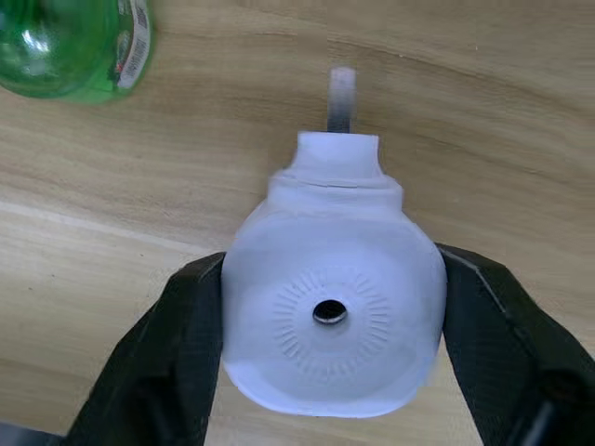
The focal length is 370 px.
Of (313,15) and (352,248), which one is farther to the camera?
(313,15)

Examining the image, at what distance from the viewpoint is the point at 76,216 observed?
0.426 ft

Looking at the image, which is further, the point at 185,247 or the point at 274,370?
the point at 185,247

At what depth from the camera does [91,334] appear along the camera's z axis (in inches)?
5.66

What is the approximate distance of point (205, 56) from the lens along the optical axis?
0.372 ft

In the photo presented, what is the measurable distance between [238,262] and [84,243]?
0.08 metres

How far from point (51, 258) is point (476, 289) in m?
0.14

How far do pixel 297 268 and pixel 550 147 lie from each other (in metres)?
0.09

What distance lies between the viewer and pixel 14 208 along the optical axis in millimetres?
130

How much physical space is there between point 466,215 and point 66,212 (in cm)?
14.0

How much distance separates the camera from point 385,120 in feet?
0.37

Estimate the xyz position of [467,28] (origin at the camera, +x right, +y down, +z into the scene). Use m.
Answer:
(0.051, -0.059, 0.107)

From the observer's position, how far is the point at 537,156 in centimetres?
11.4

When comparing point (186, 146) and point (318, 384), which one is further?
point (186, 146)

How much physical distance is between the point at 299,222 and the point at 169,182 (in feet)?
0.20

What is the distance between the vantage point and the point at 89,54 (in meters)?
0.09

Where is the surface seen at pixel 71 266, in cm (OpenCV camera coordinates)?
(-8.5, 1.5, 13.6)

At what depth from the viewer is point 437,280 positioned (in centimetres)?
8.7

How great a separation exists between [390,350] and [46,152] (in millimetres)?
128

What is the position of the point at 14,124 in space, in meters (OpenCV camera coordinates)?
(-0.097, -0.035, 0.122)

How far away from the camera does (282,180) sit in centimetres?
8.9
